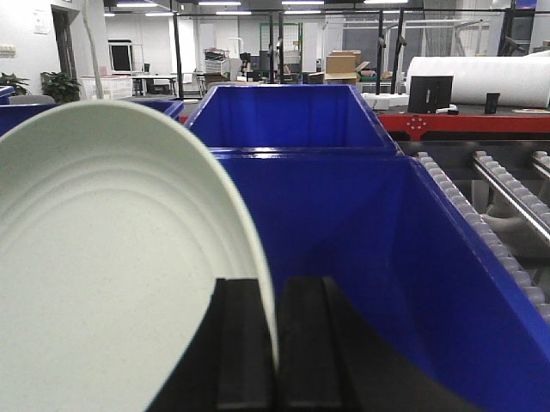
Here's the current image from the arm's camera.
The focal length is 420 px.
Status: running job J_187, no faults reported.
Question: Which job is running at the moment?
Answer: The job running now is J_187.

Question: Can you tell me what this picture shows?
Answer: A pale plate is held up close to the camera in front of deep blue bins, with a bright workshop or office space in the background.

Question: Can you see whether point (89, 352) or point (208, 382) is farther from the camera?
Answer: point (89, 352)

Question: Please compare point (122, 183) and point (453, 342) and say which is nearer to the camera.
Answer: point (122, 183)

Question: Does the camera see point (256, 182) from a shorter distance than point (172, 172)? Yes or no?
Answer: no

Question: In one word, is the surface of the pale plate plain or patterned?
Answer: Plain

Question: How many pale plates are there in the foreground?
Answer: Just one

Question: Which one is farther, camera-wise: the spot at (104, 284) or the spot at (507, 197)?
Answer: the spot at (507, 197)

